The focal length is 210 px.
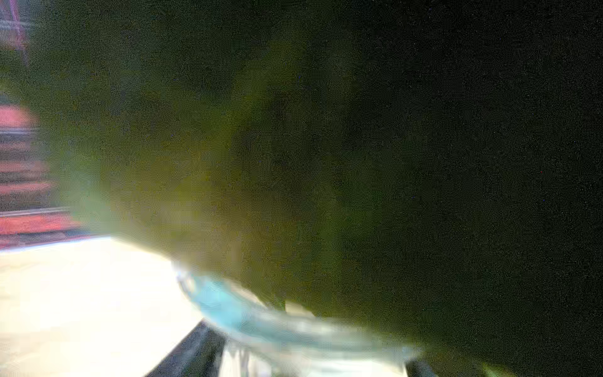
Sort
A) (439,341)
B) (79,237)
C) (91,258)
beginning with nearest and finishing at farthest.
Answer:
(439,341) → (91,258) → (79,237)

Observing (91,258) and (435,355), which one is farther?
(91,258)

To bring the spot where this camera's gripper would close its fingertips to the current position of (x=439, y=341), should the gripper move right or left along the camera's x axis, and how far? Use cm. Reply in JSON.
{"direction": "right", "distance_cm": 3.6}

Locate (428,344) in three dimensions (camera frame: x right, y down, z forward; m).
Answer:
(0.035, 0.042, 0.061)

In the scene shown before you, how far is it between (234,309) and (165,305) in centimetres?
22.5

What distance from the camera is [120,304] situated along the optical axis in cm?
23.1

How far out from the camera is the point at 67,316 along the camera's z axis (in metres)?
0.216

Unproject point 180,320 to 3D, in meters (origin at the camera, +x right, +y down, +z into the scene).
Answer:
(-0.133, 0.127, 0.218)

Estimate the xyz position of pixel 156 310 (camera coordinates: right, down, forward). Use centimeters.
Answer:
(-16.4, 12.1, 22.7)

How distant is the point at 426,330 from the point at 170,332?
242 mm

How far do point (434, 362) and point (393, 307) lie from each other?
0.022 m

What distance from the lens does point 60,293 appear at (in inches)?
9.41

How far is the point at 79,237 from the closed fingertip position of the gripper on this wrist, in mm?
418

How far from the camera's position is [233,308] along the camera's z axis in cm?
7.1

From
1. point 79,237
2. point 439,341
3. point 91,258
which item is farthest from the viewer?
point 79,237

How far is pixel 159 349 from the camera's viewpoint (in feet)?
0.636

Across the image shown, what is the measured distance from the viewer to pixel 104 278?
10.21 inches

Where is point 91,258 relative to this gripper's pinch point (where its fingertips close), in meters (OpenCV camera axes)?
(-0.299, 0.037, 0.194)

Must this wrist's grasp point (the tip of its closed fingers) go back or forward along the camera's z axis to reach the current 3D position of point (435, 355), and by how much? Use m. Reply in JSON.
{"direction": "back", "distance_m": 0.028}

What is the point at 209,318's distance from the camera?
7.1 cm

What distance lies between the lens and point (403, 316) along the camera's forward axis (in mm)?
66

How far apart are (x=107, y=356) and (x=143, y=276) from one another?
0.091m

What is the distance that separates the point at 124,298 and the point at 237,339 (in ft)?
0.849

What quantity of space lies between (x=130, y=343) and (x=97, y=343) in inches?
1.15

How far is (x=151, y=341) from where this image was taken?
0.199 meters
